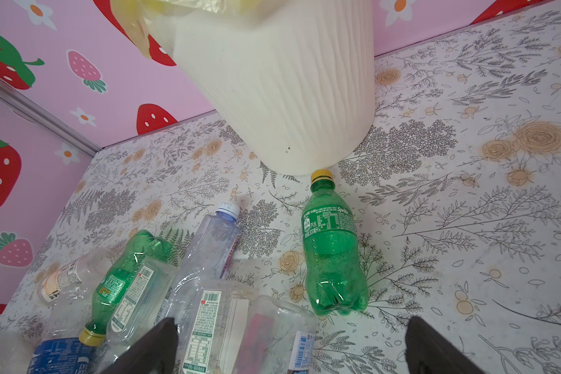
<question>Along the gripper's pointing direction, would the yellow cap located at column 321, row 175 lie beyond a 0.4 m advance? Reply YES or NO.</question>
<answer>NO</answer>
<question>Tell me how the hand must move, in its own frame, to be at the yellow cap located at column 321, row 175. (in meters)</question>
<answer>0.043 to the right, then 0.025 down, then 0.223 forward</answer>
